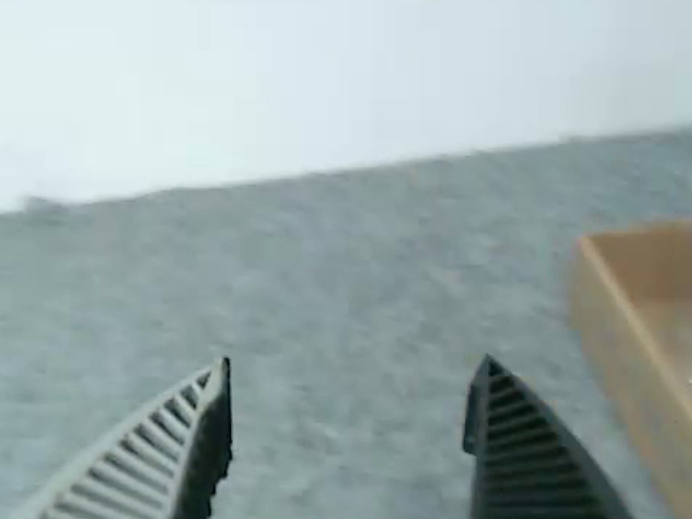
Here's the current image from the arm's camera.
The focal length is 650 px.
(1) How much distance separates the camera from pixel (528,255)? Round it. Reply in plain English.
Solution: Pixel (528,255) is at a depth of 0.39 m.
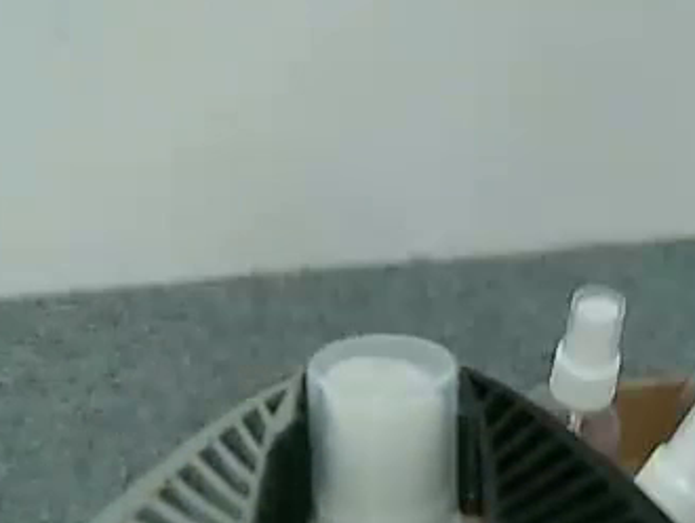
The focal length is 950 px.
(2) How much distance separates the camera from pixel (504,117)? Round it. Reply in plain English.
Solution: Pixel (504,117) is at a depth of 0.61 m.
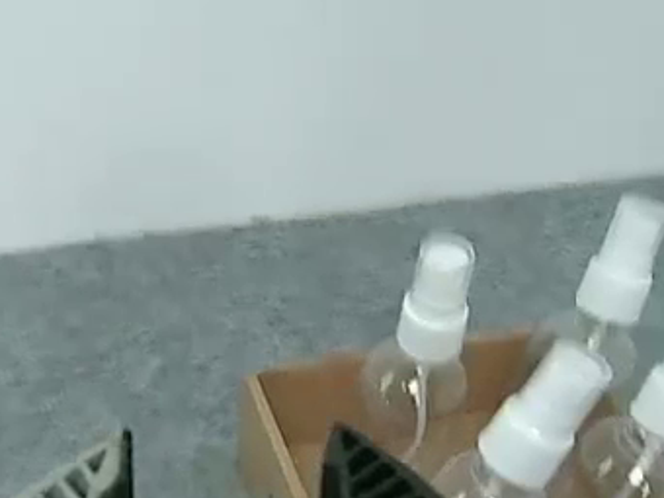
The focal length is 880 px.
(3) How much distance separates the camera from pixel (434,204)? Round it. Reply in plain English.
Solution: Pixel (434,204) is at a depth of 0.64 m.
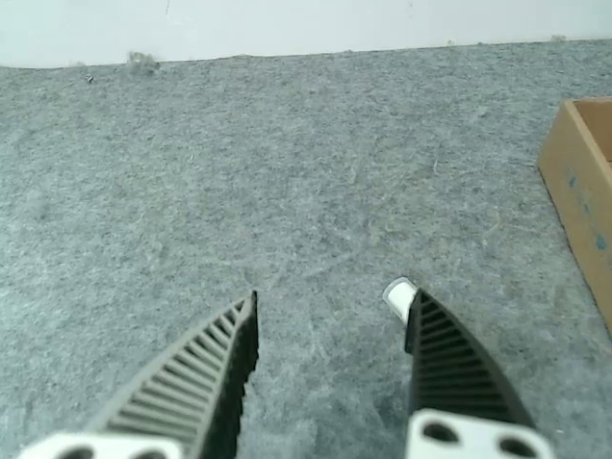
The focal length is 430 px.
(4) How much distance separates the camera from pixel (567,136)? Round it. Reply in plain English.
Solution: Pixel (567,136) is at a depth of 0.23 m.
